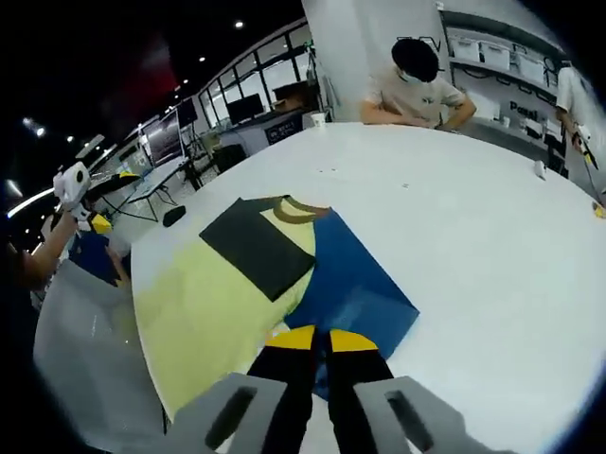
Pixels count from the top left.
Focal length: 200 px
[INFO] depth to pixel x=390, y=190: 39.4 cm
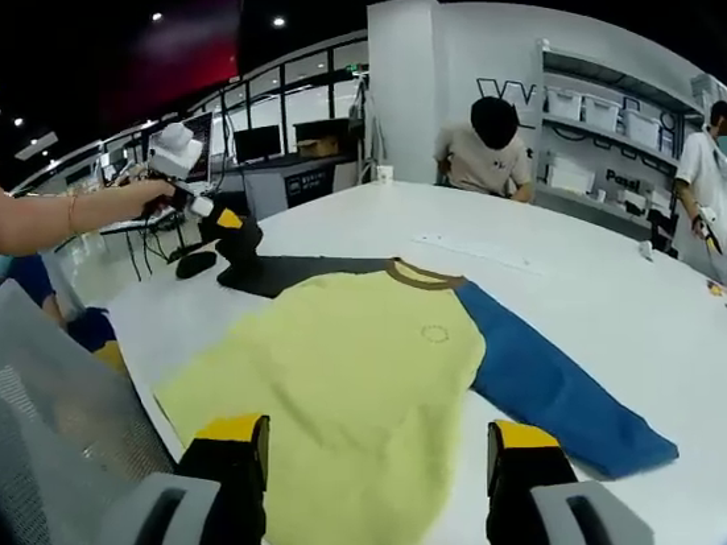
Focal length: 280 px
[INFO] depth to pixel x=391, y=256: 53.3 cm
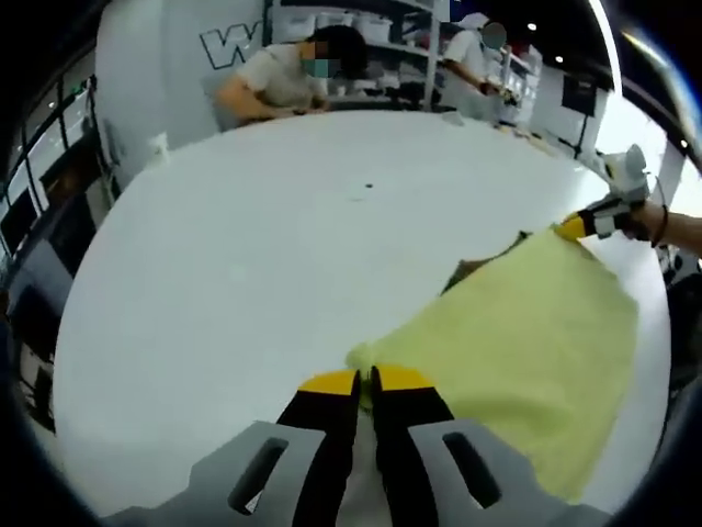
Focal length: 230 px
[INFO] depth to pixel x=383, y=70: 176.9 cm
